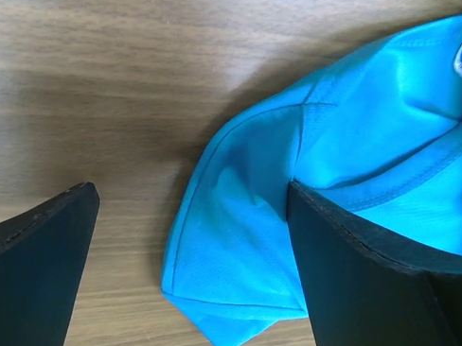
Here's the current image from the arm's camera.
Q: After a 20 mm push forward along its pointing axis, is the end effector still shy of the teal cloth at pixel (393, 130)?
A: Yes
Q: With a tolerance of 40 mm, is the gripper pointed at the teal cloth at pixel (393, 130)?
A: No
